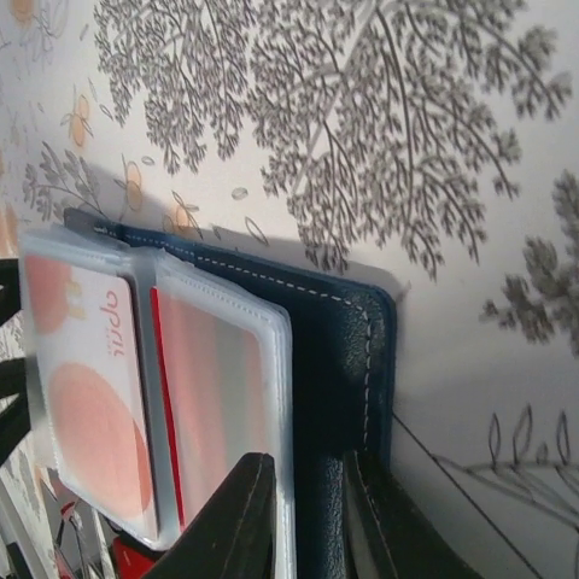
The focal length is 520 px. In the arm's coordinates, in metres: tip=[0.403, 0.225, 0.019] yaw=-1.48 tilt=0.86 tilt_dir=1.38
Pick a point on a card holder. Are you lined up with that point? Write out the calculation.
Card holder: at (340, 310)
Spot straight below the gripper: (341, 465)
Error right in the image: about -0.001 m
Error up in the image: about 0.030 m
Image right, in the arm's axes = (cos(yaw), sin(yaw)) = (cos(-1.48), sin(-1.48)) = (0.091, -0.996)
Image up, in the arm's axes = (-sin(yaw), cos(yaw)) = (0.996, 0.091)
Move = error right * image right + error up * image up = -0.001 * (0.091, -0.996) + 0.030 * (0.996, 0.091) = (0.030, 0.004) m
Goal = tip + move = (0.403, 0.225) + (0.030, 0.004) = (0.433, 0.229) m
Distance to move = sqrt(0.030^2 + 0.004^2) = 0.030 m
Lined up (within 0.02 m)? 0.030 >= 0.02, so no
